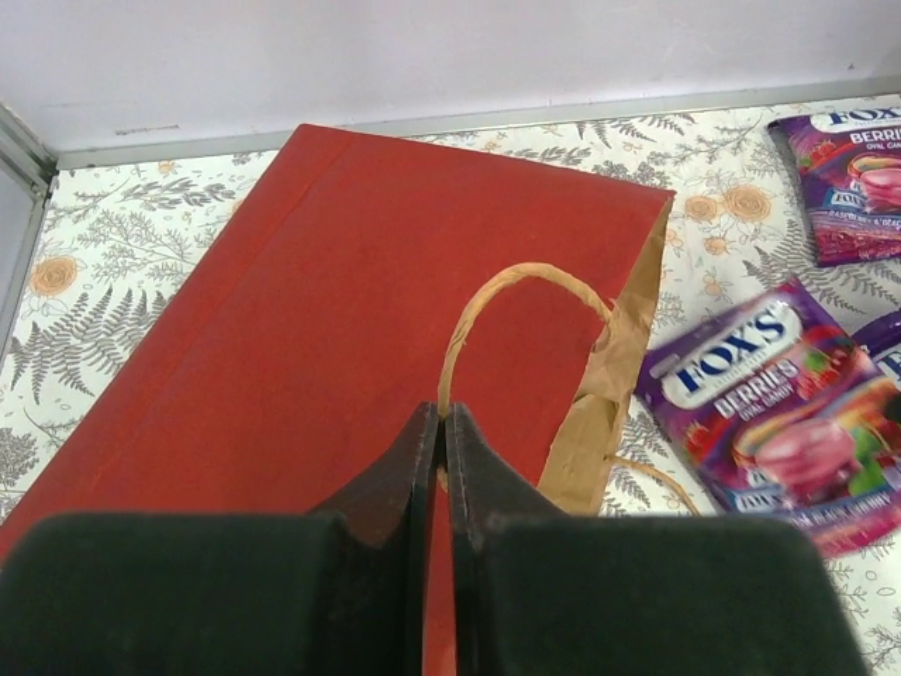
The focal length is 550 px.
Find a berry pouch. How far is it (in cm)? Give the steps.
Location: (770, 400)
Edges: (708, 488), (873, 363)
Span in the image = √((873 - 708)² + (488 - 363)²) = 207 px
Actual span ≈ 12.2 cm
Depth = focal length · actual span / span in the image = 550 · 12.2 / 207 = 32.4 cm
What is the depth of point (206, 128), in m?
0.54
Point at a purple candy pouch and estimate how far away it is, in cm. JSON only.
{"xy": [846, 151], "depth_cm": 45.5}
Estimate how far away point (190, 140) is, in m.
0.55
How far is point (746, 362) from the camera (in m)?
0.36
